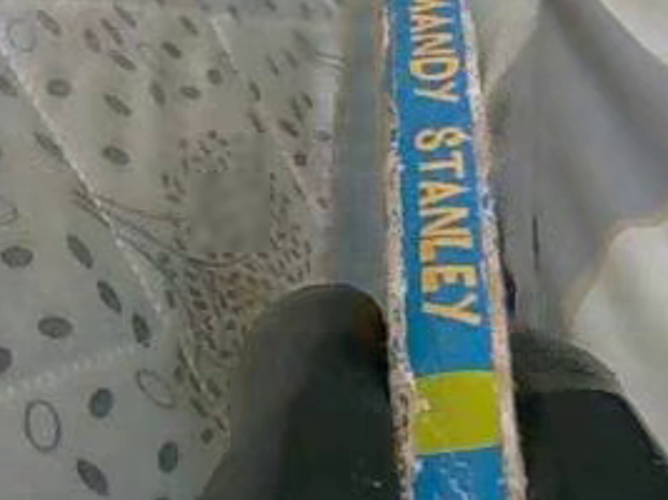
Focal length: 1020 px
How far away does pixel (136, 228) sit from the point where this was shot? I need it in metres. I'd say 0.256 metres.
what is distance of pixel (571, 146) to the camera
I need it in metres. Around 0.384 metres.
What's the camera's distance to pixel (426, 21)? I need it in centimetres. The camera is 10.6 centimetres from pixel (426, 21).
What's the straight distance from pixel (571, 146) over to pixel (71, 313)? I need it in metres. Around 0.223 metres.
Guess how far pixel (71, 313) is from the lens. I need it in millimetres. Its depth is about 225 millimetres.
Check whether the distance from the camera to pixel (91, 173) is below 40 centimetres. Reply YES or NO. YES
